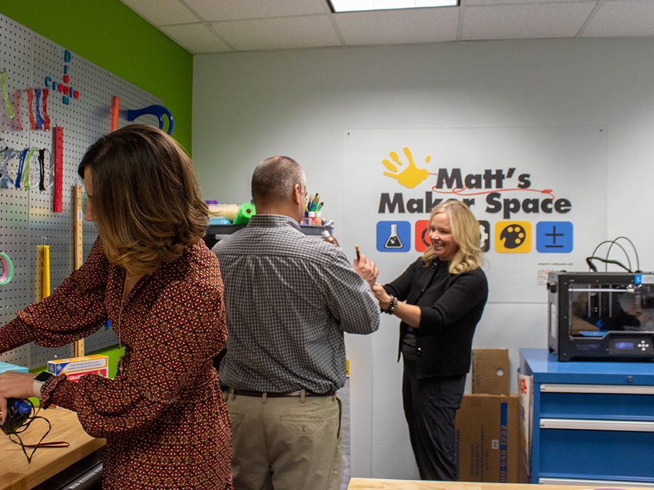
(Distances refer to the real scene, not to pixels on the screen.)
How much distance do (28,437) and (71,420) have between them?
153 mm

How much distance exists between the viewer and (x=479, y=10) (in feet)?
9.76

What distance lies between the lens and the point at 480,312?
2.60 m

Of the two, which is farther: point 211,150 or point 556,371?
point 211,150

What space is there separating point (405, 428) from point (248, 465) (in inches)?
72.4

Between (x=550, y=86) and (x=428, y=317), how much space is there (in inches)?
72.3

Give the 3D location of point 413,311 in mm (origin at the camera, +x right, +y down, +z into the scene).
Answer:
(361, 276, 2404)

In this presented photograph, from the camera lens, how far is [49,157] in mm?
2179

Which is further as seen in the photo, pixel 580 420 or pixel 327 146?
pixel 327 146

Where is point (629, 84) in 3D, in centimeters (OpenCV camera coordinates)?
(175, -93, 337)

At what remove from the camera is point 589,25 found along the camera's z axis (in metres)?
3.17

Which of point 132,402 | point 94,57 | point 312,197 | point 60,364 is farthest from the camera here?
point 312,197

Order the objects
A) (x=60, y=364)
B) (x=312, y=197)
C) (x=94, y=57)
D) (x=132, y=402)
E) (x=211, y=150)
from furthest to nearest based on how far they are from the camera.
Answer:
(x=211, y=150), (x=312, y=197), (x=94, y=57), (x=60, y=364), (x=132, y=402)

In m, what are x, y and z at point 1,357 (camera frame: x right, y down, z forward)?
(-1.14, 0.39, 1.96)

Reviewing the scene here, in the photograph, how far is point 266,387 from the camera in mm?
1811

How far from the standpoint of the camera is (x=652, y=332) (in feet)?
9.47

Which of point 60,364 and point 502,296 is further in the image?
point 502,296

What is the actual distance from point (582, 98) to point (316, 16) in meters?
1.63

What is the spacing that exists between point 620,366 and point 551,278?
0.52 metres

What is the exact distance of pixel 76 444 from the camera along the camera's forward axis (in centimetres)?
141

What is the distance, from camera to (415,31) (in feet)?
10.8

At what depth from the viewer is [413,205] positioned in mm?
3496

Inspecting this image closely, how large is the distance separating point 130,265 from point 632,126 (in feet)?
10.6
